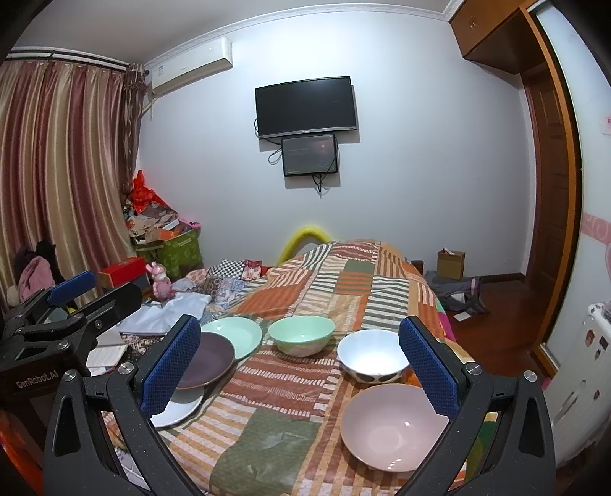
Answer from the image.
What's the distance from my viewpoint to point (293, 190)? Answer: about 176.1 centimetres
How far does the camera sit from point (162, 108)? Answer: about 169.8 centimetres
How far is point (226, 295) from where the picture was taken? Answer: about 119.7 centimetres
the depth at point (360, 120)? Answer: about 149.5 centimetres
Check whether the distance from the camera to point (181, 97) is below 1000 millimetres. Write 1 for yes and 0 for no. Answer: 0
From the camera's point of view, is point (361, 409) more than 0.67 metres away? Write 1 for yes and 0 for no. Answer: 0
